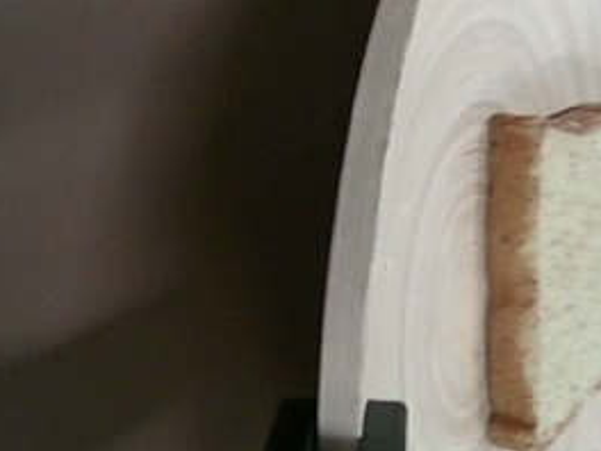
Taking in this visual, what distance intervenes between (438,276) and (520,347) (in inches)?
1.73

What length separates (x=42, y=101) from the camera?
212 mm

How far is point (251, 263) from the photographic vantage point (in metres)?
0.261

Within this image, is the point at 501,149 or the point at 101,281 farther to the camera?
the point at 501,149

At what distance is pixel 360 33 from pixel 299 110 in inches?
1.54

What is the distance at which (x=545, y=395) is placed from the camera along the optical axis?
0.861 feet

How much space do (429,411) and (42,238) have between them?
0.348 feet

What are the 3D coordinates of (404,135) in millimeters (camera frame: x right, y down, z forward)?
(24, -21, 204)

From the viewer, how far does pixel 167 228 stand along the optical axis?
23.9cm

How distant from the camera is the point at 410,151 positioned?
209 mm

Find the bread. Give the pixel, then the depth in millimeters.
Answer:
(593, 267), 278 millimeters

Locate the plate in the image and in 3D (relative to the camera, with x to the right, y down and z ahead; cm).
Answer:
(479,144), at (5.0, -2.3, 24.4)

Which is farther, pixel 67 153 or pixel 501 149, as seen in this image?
pixel 501 149

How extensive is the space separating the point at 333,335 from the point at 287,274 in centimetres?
12.4

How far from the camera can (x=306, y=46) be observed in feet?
0.889

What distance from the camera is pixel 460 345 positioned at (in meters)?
0.248

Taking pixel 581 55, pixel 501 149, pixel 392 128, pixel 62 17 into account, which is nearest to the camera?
pixel 392 128

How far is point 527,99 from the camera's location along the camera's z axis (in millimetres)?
264

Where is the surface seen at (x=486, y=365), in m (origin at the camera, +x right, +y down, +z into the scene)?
(0.056, 0.041, 0.263)
